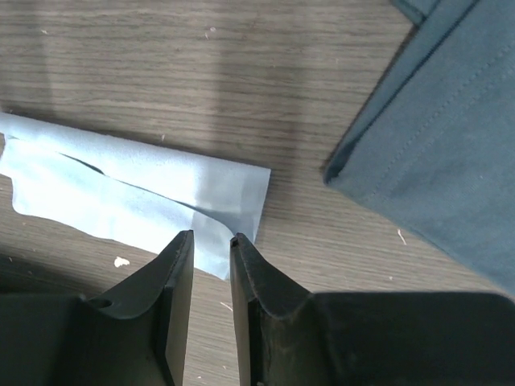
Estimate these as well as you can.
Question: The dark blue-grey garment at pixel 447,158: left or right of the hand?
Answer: right

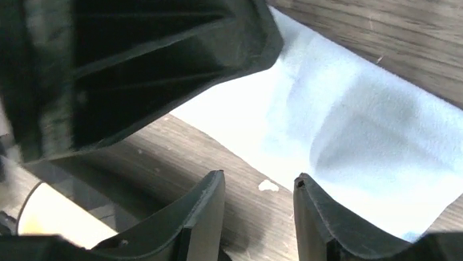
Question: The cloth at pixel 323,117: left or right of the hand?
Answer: right

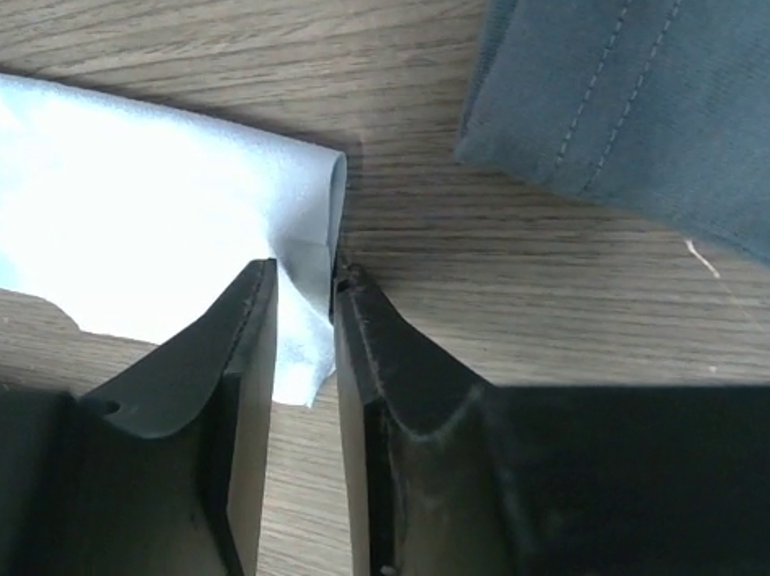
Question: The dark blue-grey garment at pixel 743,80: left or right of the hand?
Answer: right

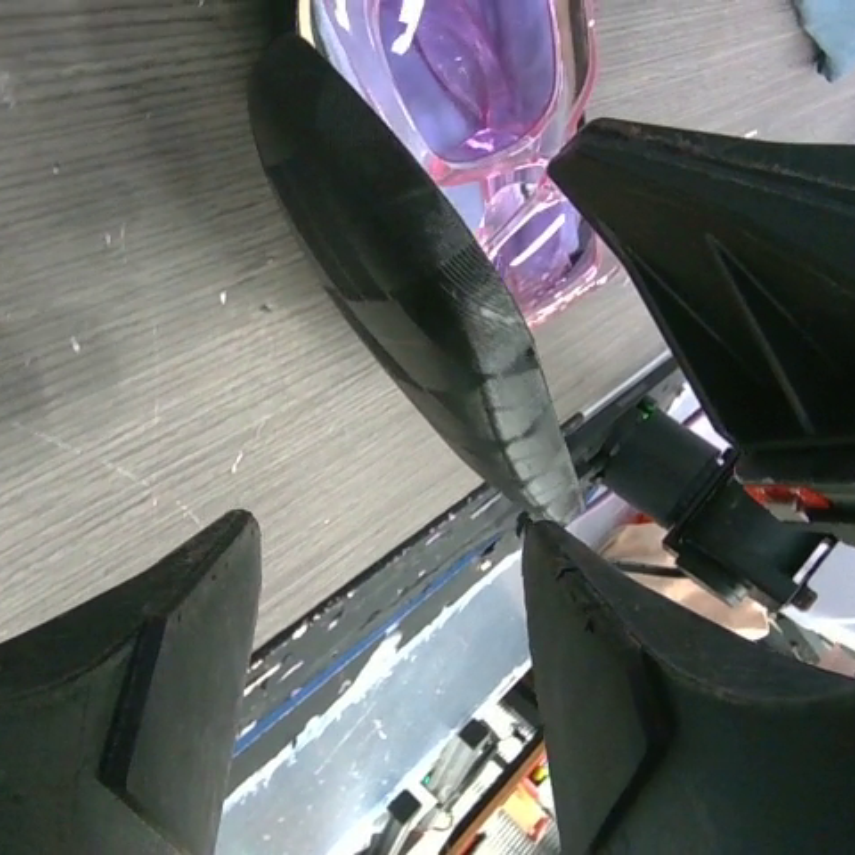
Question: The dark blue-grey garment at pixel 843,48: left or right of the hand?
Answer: right

